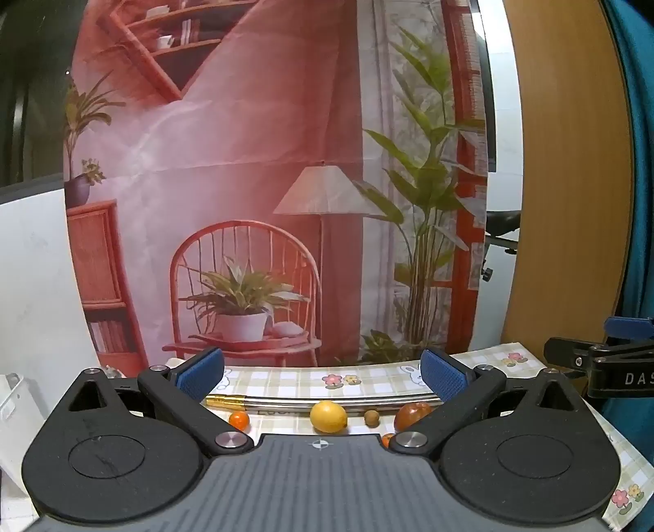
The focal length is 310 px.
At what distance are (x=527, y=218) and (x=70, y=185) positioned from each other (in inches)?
48.87

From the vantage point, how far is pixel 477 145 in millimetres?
728

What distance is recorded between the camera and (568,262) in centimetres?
55.0

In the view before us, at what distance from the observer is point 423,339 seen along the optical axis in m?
0.873

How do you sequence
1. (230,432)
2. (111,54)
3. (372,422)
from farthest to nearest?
1. (111,54)
2. (372,422)
3. (230,432)

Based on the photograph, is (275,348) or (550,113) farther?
(275,348)

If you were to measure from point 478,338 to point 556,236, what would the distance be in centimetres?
75.2

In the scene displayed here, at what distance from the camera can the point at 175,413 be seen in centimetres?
6.8

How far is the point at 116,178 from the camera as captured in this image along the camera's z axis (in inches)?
25.26

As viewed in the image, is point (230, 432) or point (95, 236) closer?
point (230, 432)

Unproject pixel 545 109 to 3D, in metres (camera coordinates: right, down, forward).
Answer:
(0.545, -0.401, 0.499)

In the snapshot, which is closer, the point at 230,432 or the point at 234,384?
the point at 230,432

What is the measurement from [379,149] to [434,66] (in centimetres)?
31.5

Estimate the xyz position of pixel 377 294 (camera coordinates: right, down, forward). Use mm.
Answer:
(155, 52, 823)

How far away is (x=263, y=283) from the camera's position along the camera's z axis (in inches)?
30.59

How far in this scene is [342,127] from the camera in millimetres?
684

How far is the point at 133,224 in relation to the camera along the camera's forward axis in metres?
0.683

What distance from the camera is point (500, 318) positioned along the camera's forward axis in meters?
1.157

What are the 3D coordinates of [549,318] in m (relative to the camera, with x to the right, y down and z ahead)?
(0.584, 0.109, 0.609)

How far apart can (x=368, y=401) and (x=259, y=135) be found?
24.73 inches

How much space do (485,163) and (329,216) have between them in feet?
1.608

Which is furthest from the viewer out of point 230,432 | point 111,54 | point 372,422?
point 111,54

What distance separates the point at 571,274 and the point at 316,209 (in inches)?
26.06
